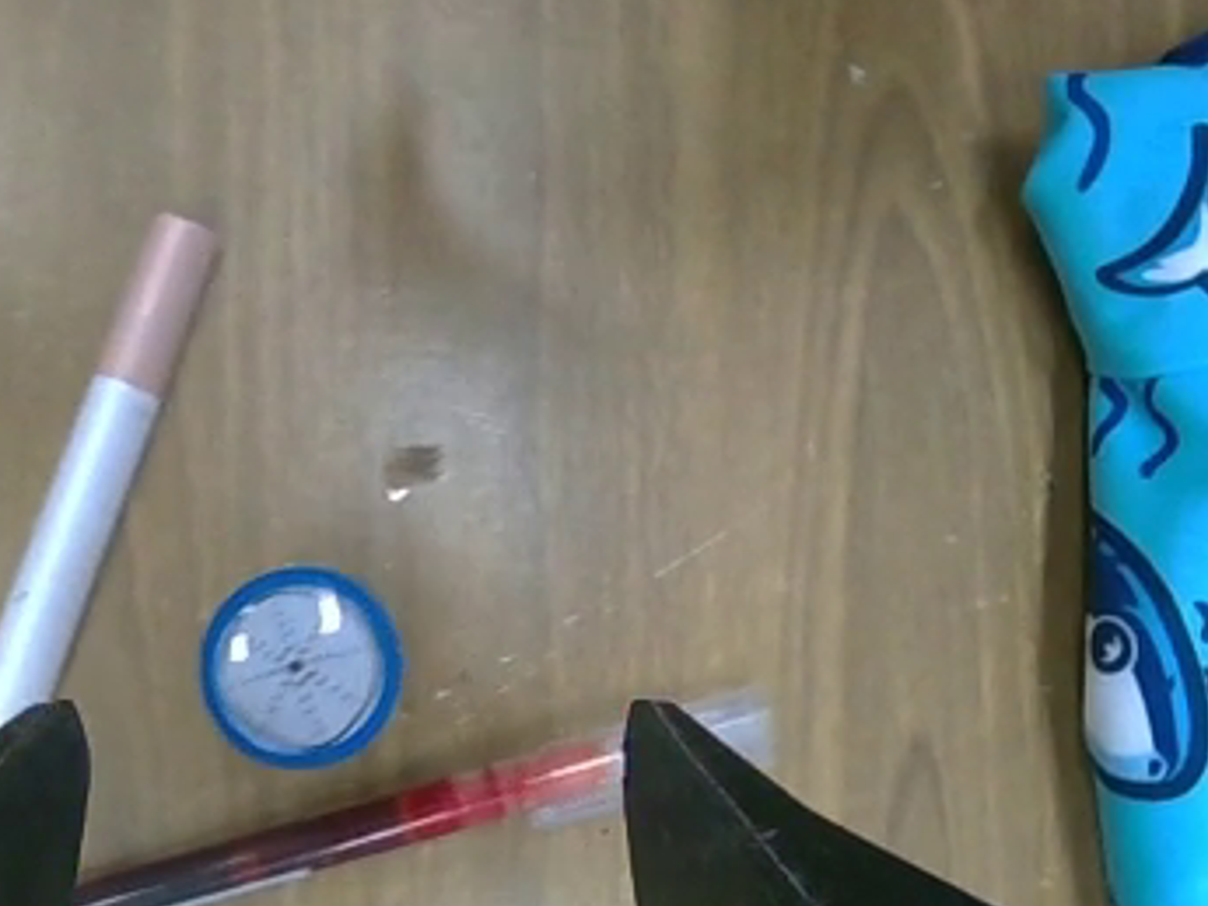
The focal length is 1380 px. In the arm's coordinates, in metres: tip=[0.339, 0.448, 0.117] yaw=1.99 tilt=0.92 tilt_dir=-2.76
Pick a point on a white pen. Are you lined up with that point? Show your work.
White pen: at (40, 617)
Where the gripper would land, going straight down: (348, 711)
Error right in the image ≈ -0.053 m
Error up in the image ≈ 0.014 m
Image right, in the arm's axes = (cos(yaw), sin(yaw)) = (cos(1.99), sin(1.99)) = (-0.407, 0.913)
Image up, in the arm's axes = (-sin(yaw), cos(yaw)) = (-0.913, -0.407)
Move = error right × image right + error up × image up = -0.053 × (-0.407, 0.913) + 0.014 × (-0.913, -0.407) = (0.009, -0.054) m
New position = tip + move = (0.339, 0.448) + (0.009, -0.054) = (0.348, 0.394) m
Length of the move = √(0.009² + (-0.054)²) = 0.055 m
Lined up (within 0.02 m)? 0.055 ≥ 0.02, so no
